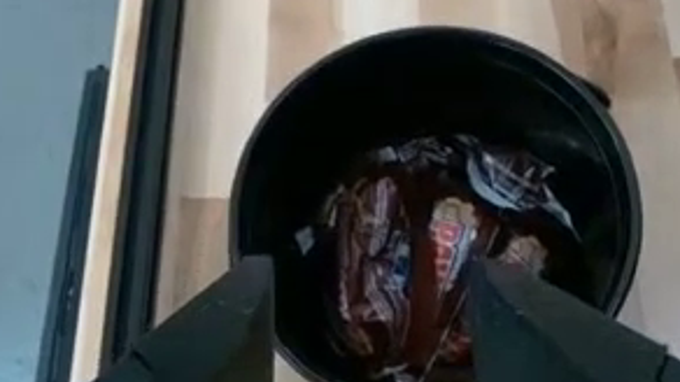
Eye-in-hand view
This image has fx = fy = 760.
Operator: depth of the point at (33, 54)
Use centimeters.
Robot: The photo places the point at (33, 54) at a depth of 145.4 cm.
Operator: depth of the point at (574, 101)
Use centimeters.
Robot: The photo places the point at (574, 101) at a depth of 28.4 cm.
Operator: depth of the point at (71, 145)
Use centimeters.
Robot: The photo places the point at (71, 145) at a depth of 137.5 cm.
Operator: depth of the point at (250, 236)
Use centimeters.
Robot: The photo places the point at (250, 236) at a depth of 28.9 cm.
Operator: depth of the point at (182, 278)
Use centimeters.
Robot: The photo places the point at (182, 278) at a depth of 39.4 cm.
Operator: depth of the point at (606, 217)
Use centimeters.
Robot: The photo places the point at (606, 217) at a depth of 28.5 cm.
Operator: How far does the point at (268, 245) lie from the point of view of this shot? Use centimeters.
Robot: The z-distance from the camera to the point at (268, 245) is 30.7 cm.
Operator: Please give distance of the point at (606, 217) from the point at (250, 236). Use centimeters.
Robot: The distance separating the point at (606, 217) and the point at (250, 236) is roughly 13.3 cm.
